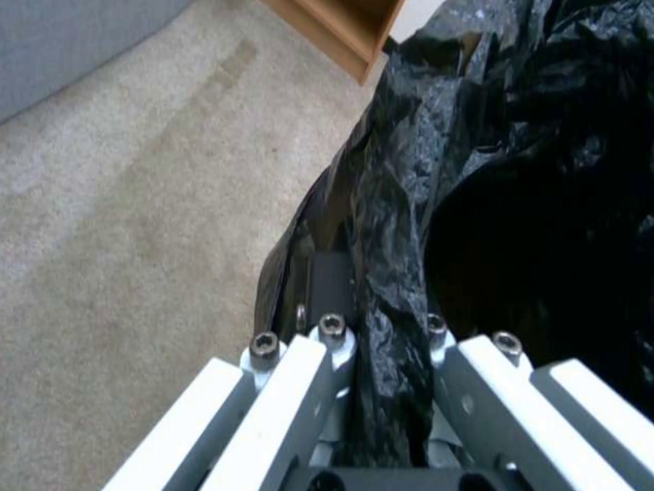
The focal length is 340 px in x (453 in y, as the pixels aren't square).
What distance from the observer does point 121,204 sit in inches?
17.69

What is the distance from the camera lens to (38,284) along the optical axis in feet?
1.18

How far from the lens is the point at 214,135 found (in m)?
0.60

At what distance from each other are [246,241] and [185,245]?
9.2 cm

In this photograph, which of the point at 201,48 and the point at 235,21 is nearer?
the point at 201,48

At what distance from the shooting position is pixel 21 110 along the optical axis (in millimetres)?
426

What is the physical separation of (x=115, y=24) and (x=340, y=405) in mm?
619

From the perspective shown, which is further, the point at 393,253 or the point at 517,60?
the point at 517,60

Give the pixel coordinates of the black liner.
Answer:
(440,205)

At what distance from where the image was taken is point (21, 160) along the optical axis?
16.12 inches

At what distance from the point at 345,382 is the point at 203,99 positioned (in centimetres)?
63.2

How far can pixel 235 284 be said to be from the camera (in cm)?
48.2

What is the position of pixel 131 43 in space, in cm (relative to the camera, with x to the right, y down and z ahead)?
(-33.5, -25.9, 57.9)

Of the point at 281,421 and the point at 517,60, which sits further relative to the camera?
the point at 517,60

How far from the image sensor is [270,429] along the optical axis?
6.4 cm

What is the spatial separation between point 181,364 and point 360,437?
14.23 inches

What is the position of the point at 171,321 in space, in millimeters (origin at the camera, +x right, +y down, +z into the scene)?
(-189, 69, 413)

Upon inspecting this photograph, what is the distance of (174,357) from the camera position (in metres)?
0.40
